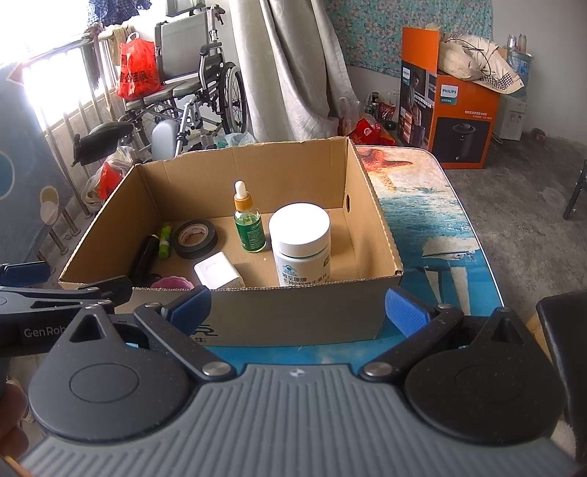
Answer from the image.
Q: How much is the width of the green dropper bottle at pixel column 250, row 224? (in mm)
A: It's about 33 mm across.
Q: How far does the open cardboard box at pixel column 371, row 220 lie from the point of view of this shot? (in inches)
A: Roughly 10.0 in.
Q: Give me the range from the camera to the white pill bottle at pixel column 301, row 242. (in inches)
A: I'd say 8.6 in.
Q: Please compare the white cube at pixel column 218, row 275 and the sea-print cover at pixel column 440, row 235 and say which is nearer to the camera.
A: I'd say the white cube.
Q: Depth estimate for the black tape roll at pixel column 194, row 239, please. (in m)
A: The depth is 0.380 m.
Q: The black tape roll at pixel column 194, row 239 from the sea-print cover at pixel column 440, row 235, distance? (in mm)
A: About 355 mm apart.
